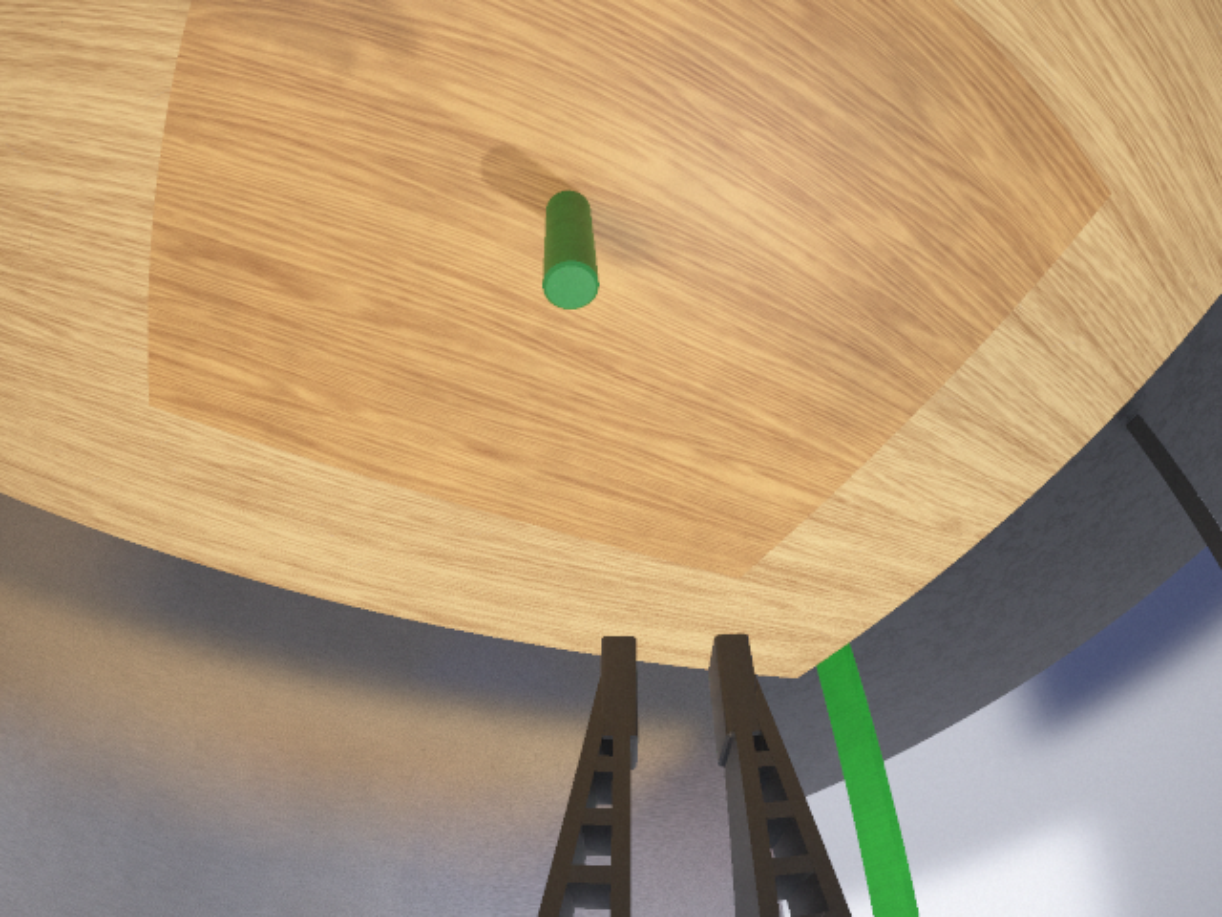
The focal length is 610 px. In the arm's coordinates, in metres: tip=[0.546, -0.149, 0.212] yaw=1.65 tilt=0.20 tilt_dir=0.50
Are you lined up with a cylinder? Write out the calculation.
Cylinder: pixel (569, 253)
Where the gripper would land: (603, 202)
Error right in the picture ≈ -0.015 m
Error up in the picture ≈ 0.007 m (as if seen from straight overhead; perspective puts the point's pixel below the landing spot)
Picture right, in the arm's axes = (cos(yaw), sin(yaw)) = (cos(1.65), sin(1.65)) = (-0.079, 0.997)
Picture up, in the arm's axes = (-sin(yaw), cos(yaw)) = (-0.997, -0.079)
Move = error right × picture right + error up × picture up = -0.015 × (-0.079, 0.997) + 0.007 × (-0.997, -0.079) = (-0.006, -0.016) m
Goal = tip + move = (0.546, -0.149) + (-0.006, -0.016) = (0.540, -0.165) m
Distance to move = √((-0.006)² + (-0.016)²) = 0.017 m
Lined up (within 0.02 m)? 0.017 < 0.02, so yes
